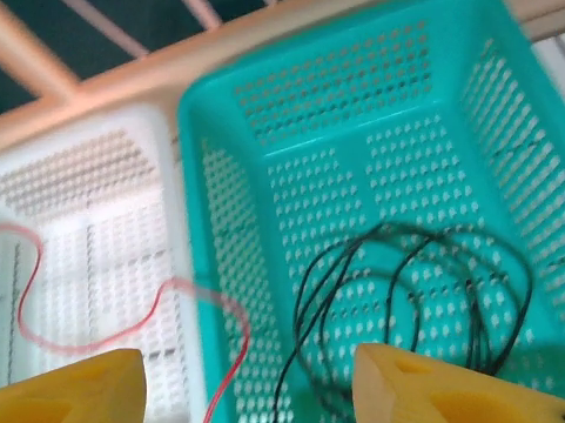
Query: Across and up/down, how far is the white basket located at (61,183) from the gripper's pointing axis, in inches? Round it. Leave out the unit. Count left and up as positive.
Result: [+7, -5]
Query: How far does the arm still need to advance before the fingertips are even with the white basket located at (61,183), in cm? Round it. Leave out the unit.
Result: 37
